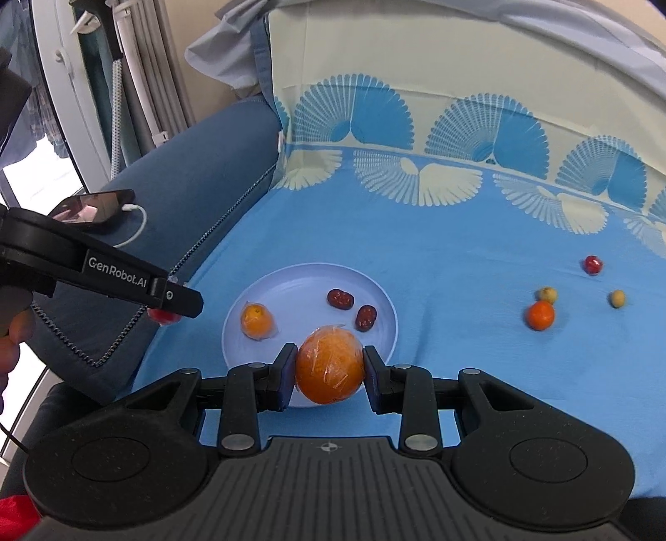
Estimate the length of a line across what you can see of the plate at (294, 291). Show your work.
Actual size ≈ 20.2 cm
Edges: (226, 316), (395, 312)
Size in the image = √((395 - 226)² + (316 - 312)²) = 169 px
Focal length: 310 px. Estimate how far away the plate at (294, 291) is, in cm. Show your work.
Depth = focal length × actual size / size in the image = 310 × 20.2 / 169 = 37.1 cm
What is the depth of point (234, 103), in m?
0.65
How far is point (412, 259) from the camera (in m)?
0.45
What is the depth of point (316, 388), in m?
0.12
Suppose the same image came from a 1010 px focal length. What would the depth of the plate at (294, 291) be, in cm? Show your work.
Depth = focal length × actual size / size in the image = 1010 × 20.2 / 169 = 120.7 cm
